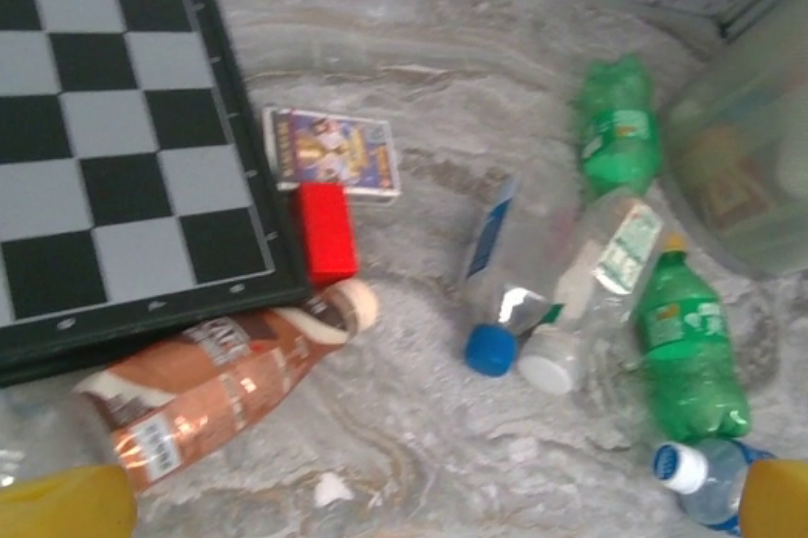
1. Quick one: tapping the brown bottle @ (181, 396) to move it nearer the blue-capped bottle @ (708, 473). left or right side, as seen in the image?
left
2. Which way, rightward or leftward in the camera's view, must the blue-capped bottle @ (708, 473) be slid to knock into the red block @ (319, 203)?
leftward
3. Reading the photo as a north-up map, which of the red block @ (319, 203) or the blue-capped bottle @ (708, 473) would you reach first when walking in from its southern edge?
the blue-capped bottle
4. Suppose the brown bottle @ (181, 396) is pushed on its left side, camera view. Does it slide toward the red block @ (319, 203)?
yes
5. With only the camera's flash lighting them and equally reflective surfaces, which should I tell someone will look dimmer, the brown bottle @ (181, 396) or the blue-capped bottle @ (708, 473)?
the blue-capped bottle
